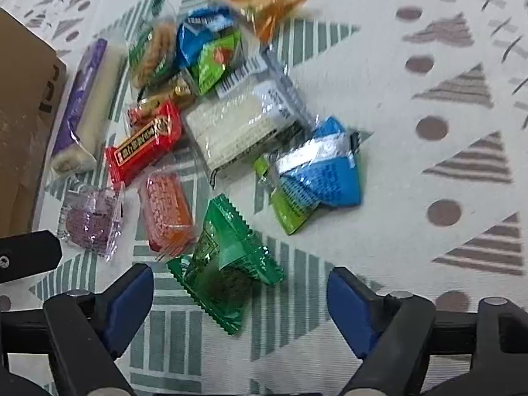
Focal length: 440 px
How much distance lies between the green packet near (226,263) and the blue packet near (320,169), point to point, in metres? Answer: 0.07 m
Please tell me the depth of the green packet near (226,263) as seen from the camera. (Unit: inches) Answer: 8 in
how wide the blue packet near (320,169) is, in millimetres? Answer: 42 mm
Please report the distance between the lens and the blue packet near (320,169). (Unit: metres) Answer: 0.22 m
